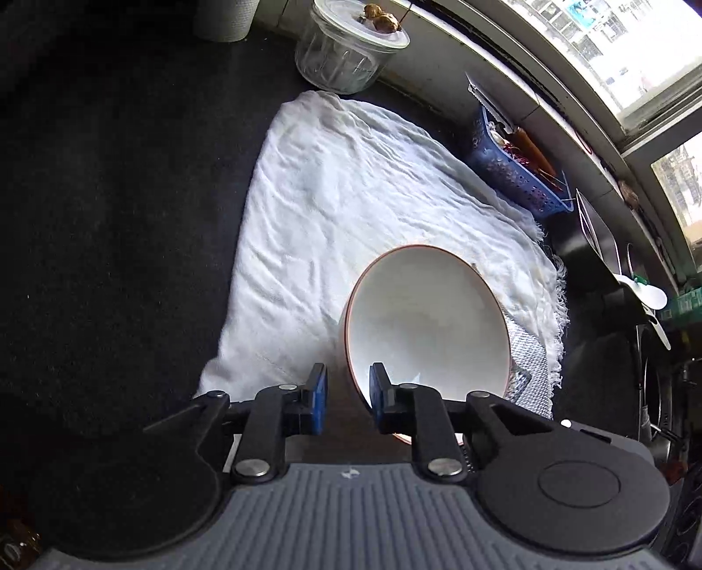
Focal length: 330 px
<question>Looking at this photo, what's the depth of the spot at pixel x=315, y=333?</question>
<answer>I'd estimate 20.8cm.</answer>
<question>Looking at this photo, what's the depth of the spot at pixel x=580, y=90?</question>
<answer>I'd estimate 33.6cm.</answer>
<question>Looking at this photo, what's the depth of the spot at pixel x=442, y=231?</question>
<answer>I'd estimate 28.6cm.</answer>
<question>Looking at this photo, what's the depth of the spot at pixel x=521, y=283?</question>
<answer>I'd estimate 31.1cm.</answer>
<question>Looking at this photo, what's the depth of the spot at pixel x=354, y=309?</question>
<answer>I'd estimate 16.7cm.</answer>
<question>Looking at this photo, what's the depth of the spot at pixel x=538, y=40?</question>
<answer>I'd estimate 29.8cm.</answer>
<question>Looking at this photo, what's the depth of the spot at pixel x=166, y=387?</question>
<answer>It's about 15.8cm away.</answer>
